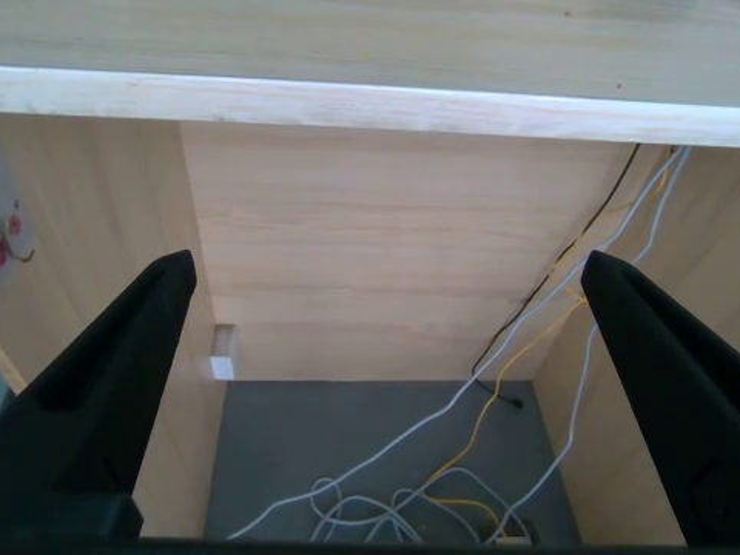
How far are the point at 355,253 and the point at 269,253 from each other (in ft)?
0.477

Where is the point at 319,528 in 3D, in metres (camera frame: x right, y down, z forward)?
(-0.097, 0.477, 0.947)

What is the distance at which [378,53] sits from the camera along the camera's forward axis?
0.215 metres

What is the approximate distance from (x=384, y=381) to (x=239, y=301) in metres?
0.399

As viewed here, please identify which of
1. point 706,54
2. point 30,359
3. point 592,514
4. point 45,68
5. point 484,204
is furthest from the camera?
point 592,514

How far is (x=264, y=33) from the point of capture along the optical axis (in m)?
0.216

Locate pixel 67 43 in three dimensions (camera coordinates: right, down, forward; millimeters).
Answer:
(-124, -95, 203)

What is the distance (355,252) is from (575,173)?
0.369 meters

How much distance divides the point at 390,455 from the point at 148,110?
95.2cm

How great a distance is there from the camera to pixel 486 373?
1.159 m

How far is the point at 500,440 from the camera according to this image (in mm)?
1086

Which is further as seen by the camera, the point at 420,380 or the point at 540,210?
the point at 420,380

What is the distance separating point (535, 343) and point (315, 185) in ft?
2.009

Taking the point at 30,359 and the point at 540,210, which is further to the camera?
the point at 540,210

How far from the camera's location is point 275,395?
109.0 centimetres

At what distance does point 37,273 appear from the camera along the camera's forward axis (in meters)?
0.333

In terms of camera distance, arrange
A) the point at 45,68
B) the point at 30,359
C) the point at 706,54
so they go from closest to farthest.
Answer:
the point at 45,68, the point at 706,54, the point at 30,359

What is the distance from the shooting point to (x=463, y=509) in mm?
996

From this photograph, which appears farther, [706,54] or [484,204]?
[484,204]

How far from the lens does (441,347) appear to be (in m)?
1.086

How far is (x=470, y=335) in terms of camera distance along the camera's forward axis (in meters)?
1.068

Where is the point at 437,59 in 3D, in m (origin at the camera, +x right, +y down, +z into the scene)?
(0.028, -0.091, 0.215)

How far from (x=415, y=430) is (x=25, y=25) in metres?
1.000
